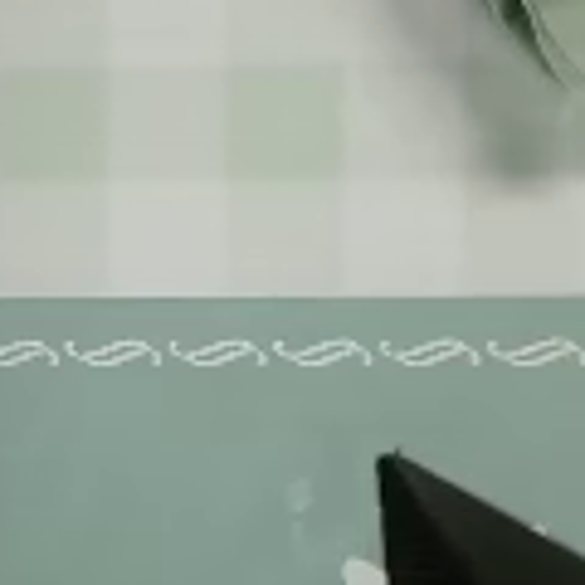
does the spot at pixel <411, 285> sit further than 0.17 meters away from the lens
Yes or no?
yes
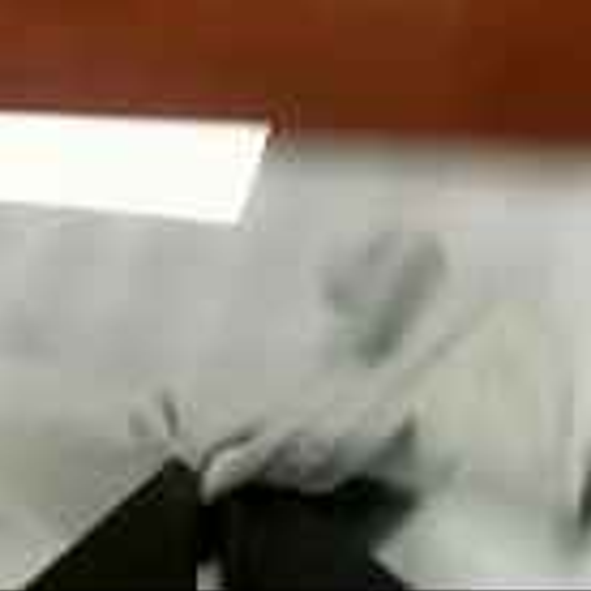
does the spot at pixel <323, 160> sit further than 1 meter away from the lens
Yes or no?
no
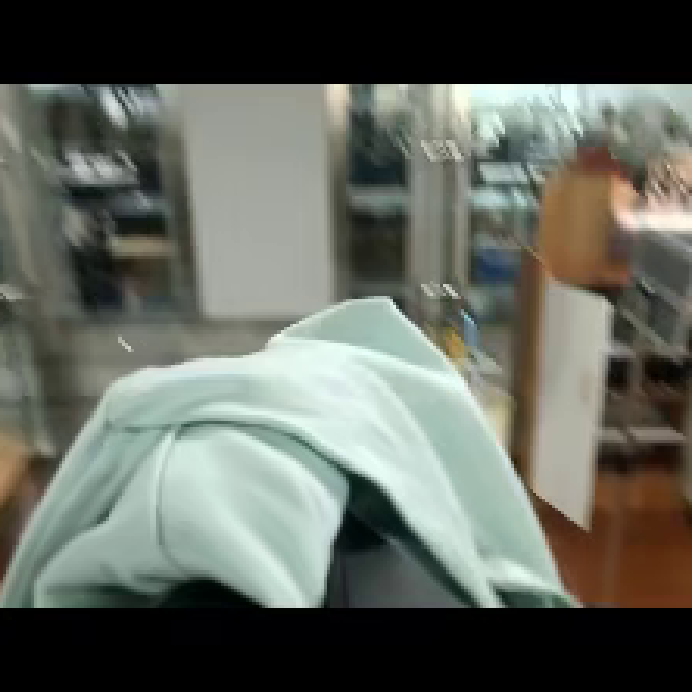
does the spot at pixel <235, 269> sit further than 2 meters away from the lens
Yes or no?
yes
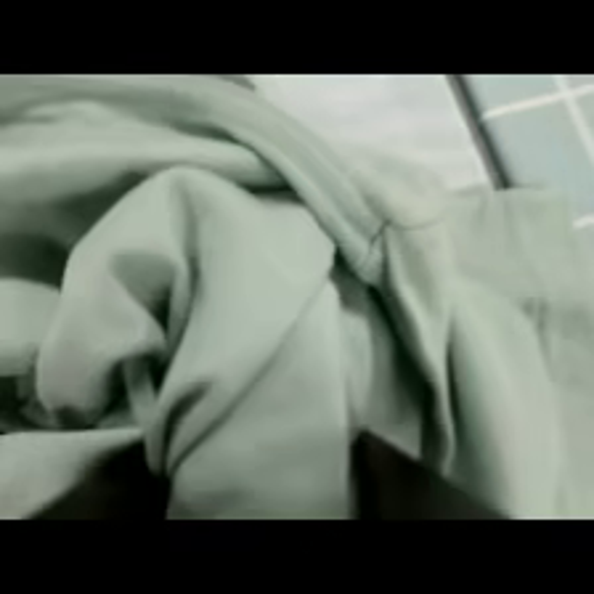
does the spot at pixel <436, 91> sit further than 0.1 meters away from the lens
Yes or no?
yes
